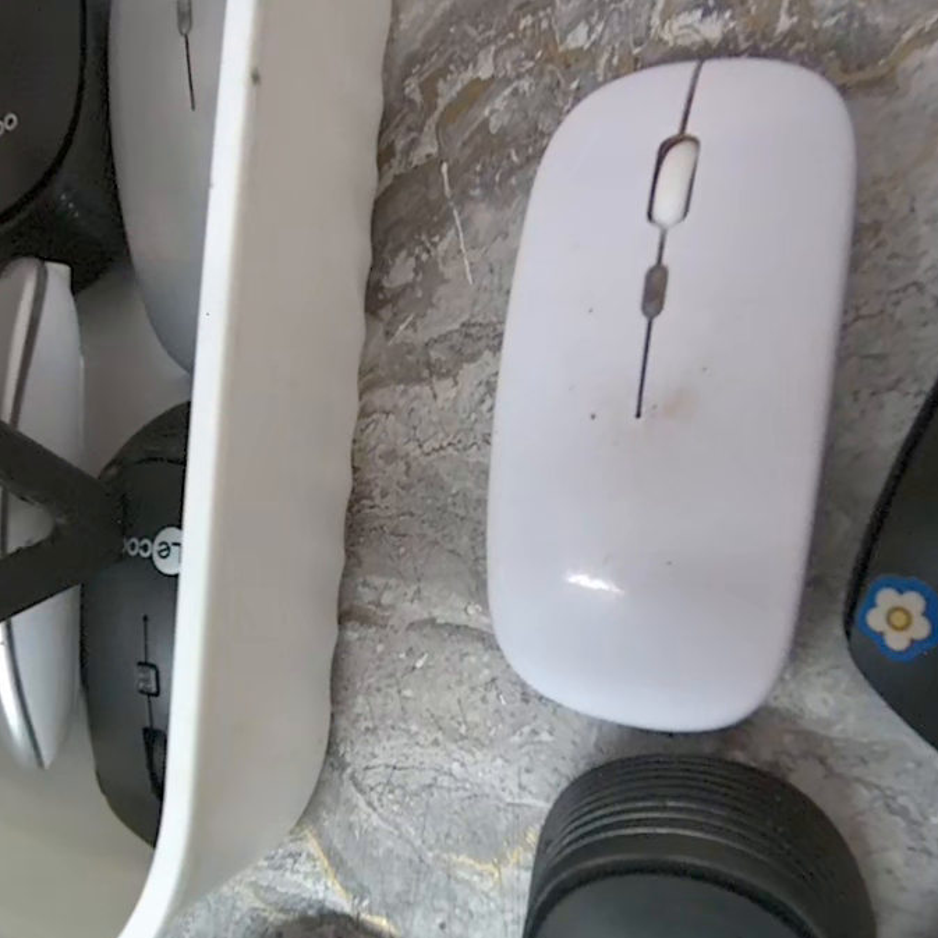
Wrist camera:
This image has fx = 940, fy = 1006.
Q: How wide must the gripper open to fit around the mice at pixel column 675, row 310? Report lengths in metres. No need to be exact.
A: 0.06 m
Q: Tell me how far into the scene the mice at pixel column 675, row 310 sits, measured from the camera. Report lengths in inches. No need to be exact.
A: 6 in
